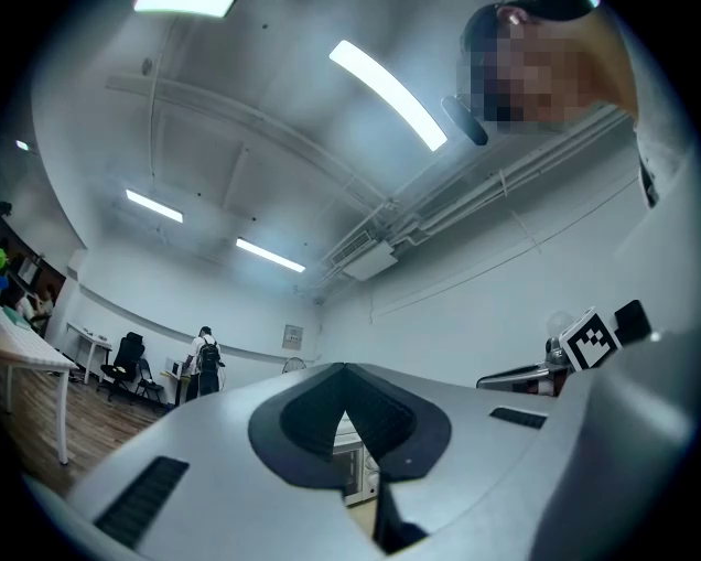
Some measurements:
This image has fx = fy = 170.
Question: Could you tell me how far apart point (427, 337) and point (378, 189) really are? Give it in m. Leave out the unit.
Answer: 2.282

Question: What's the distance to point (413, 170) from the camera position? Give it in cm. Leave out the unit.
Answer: 203.3

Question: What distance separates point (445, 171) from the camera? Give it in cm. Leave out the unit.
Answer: 198.6

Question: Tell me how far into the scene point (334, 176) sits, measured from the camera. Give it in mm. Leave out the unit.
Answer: 2130

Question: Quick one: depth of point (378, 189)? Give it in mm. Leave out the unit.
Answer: 2312

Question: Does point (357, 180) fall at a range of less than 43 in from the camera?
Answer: no

